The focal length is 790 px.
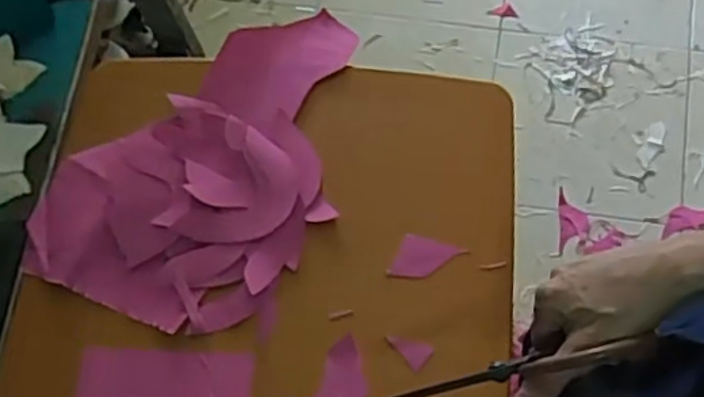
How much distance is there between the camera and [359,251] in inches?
30.25

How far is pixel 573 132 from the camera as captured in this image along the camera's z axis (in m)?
1.542

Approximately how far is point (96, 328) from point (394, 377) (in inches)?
11.32

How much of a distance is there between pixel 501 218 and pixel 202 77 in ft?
1.204

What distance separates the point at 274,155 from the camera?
813mm

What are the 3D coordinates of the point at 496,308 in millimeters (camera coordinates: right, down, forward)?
(137, 104, 731)

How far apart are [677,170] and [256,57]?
0.955 metres

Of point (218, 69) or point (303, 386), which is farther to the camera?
point (218, 69)

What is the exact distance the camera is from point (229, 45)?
88.5 centimetres

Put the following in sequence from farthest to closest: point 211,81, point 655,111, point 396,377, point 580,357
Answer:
point 655,111, point 211,81, point 396,377, point 580,357

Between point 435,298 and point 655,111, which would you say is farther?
point 655,111

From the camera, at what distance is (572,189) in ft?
4.902

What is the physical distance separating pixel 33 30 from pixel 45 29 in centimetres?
1.5

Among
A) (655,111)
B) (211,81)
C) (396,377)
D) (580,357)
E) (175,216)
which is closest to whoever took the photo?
(580,357)

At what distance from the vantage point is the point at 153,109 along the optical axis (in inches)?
35.96

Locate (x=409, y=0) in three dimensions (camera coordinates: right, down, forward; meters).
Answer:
(0.126, -0.413, 1.691)

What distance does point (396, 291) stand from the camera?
75.2cm

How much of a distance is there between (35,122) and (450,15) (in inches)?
37.01

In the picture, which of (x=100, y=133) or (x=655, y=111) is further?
(x=655, y=111)

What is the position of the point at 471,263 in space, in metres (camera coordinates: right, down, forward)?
(0.117, 0.064, 0.753)

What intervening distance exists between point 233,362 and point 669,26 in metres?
1.248

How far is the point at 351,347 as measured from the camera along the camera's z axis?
0.733 meters

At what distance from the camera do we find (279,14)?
1.728 m
